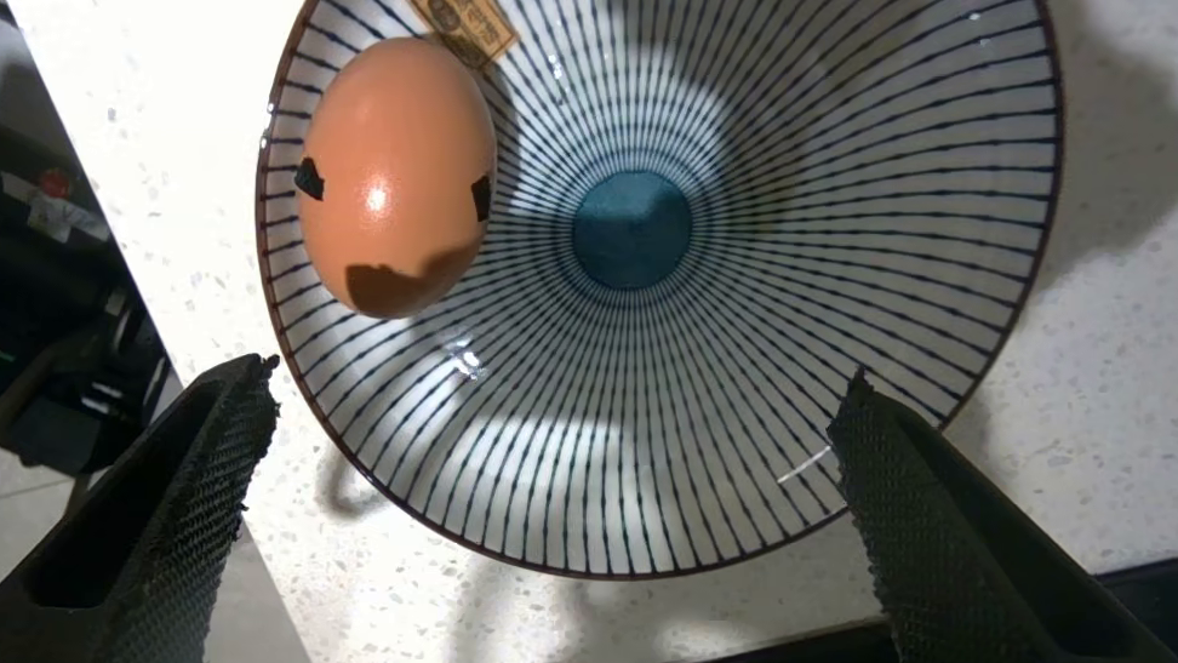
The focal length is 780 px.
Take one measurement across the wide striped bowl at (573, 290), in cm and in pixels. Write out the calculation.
Real size ~ 18.0 cm
Edge pixels: (263, 290), (1030, 290)
Apparent size = 1030 - 263 = 767 px
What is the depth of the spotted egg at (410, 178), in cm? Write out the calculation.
Real size ~ 3.9 cm
Edge pixels: (299, 165), (490, 189)
Apparent size = sqrt((490 - 299)**2 + (189 - 165)**2) = 193 px
Depth = focal length * real size / apparent size = 780 * 3.9 / 193 = 15.8 cm
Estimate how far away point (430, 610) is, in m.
0.259
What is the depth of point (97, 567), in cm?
8.8
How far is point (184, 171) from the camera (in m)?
0.200
